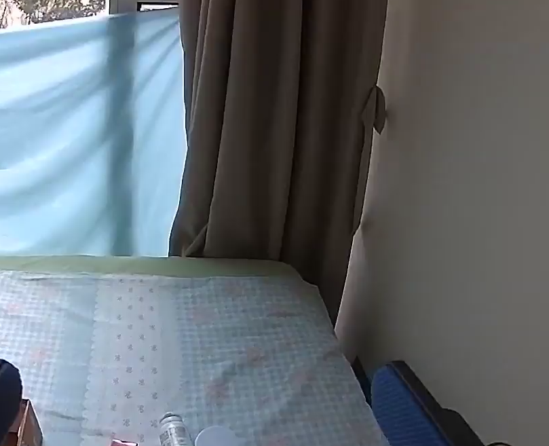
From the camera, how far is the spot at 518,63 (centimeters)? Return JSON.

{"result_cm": 56.1}

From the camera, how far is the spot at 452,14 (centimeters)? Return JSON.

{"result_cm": 69.8}

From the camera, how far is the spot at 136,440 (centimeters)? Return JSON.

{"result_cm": 58.2}

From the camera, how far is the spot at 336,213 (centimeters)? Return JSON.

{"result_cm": 107.7}

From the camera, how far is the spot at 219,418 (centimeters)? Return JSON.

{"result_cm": 65.1}

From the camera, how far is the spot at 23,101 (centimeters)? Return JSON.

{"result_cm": 96.8}

